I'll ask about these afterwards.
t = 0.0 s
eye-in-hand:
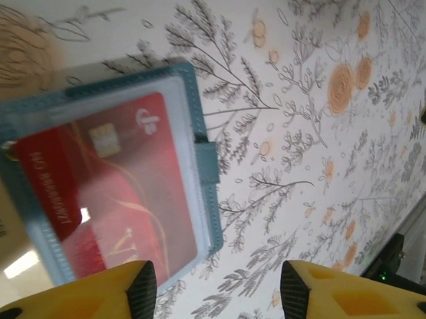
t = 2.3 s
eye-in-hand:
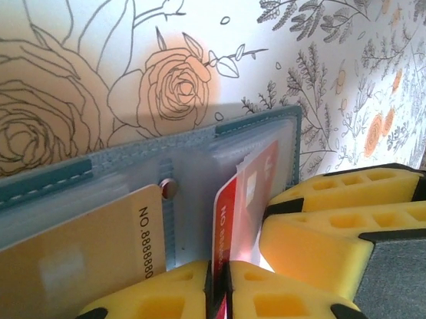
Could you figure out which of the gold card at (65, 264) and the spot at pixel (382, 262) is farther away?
the spot at pixel (382, 262)

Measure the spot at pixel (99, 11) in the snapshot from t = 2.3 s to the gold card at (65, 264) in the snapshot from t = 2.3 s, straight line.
roughly 54mm

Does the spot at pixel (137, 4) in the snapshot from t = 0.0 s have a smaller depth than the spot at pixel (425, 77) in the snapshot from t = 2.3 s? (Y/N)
Y

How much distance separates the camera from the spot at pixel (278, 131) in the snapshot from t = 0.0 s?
roughly 195mm

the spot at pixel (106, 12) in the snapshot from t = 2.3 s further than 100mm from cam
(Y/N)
N

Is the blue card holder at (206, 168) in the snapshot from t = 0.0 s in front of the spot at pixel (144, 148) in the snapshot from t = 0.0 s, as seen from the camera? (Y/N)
N

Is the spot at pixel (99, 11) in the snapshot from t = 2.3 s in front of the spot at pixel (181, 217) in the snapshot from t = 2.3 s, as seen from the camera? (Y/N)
Y

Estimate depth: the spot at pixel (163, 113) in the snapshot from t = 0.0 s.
roughly 120mm

